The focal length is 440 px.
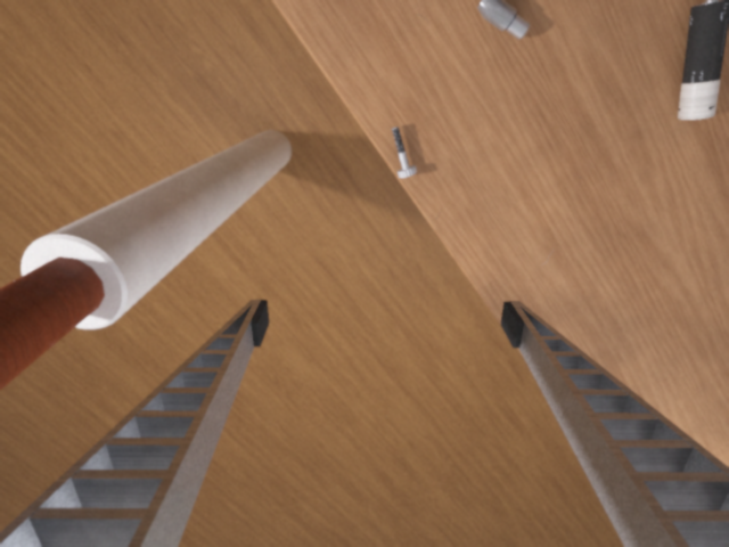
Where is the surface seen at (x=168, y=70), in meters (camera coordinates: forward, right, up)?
(0.982, -0.440, 0.455)

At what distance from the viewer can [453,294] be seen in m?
1.184

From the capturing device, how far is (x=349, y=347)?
126.7 centimetres

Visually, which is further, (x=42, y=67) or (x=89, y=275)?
(x=42, y=67)

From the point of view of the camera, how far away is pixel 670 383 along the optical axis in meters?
0.415

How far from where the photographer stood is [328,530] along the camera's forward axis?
1600 millimetres

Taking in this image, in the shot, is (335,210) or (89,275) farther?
(335,210)

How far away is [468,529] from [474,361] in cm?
72.3

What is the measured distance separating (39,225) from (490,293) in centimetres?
123.8

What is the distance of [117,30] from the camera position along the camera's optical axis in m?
0.953

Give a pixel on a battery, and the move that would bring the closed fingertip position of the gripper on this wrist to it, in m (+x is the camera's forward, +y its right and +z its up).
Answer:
(704, 59), offset (0.132, 0.214, 0.153)

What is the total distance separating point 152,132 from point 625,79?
102.2 centimetres

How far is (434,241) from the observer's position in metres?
1.123

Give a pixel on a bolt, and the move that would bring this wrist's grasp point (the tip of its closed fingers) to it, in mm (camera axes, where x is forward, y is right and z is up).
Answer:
(402,155), offset (174, 21, 102)

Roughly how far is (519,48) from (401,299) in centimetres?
91.9

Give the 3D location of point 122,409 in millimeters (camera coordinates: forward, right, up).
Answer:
(1401, -772, -434)

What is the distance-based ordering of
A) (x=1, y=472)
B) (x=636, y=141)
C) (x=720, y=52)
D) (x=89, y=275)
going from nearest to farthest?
(x=720, y=52)
(x=636, y=141)
(x=89, y=275)
(x=1, y=472)

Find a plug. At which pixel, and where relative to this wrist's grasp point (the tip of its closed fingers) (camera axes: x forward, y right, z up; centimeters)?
[504, 17], offset (13.1, 8.3, 18.0)

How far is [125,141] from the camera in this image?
105.2 cm

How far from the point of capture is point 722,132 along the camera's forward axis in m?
0.322
